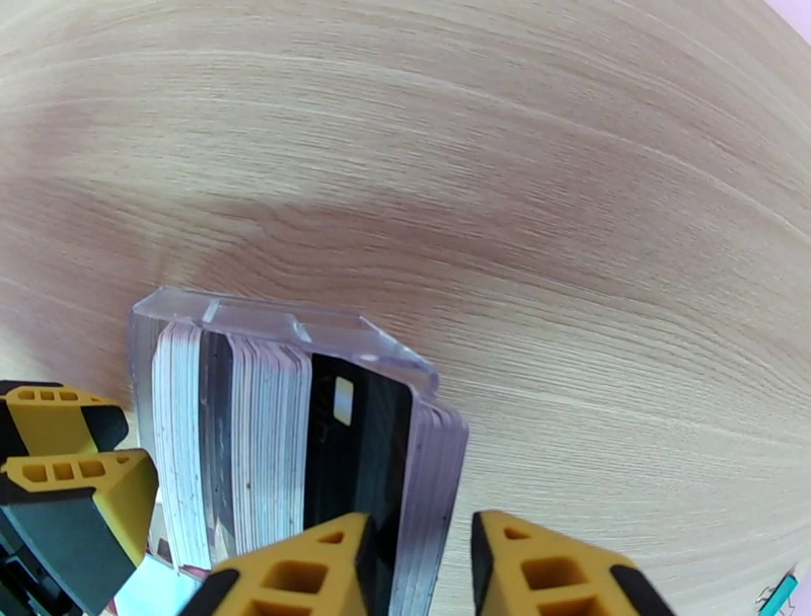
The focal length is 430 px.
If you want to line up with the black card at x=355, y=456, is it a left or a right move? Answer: Left.
